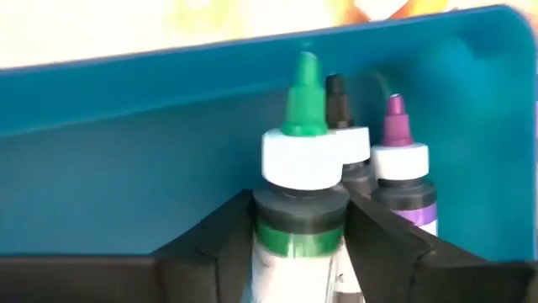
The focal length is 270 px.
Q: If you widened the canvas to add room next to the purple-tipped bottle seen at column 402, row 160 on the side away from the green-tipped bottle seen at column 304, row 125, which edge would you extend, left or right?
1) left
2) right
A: 2
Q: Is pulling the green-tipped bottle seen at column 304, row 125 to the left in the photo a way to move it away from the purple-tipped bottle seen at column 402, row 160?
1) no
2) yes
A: 2
